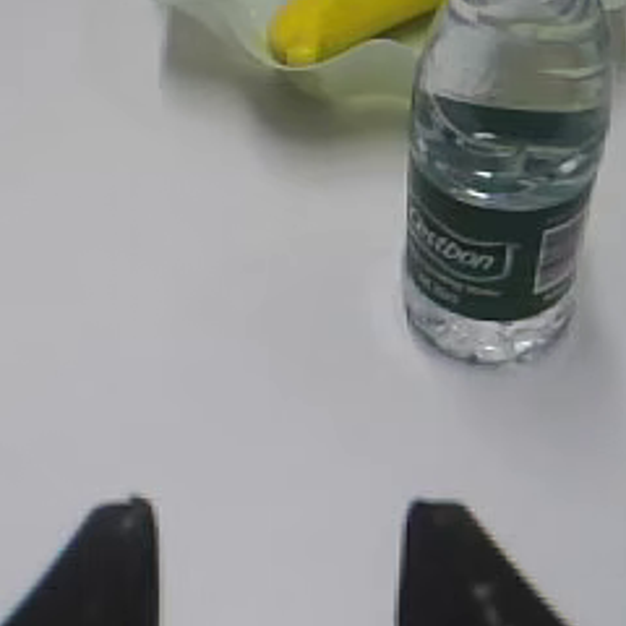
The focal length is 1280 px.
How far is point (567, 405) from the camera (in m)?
0.42
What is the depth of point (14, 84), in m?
0.56
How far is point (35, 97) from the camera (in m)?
0.55
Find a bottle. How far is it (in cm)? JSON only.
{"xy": [515, 69], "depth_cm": 35.0}
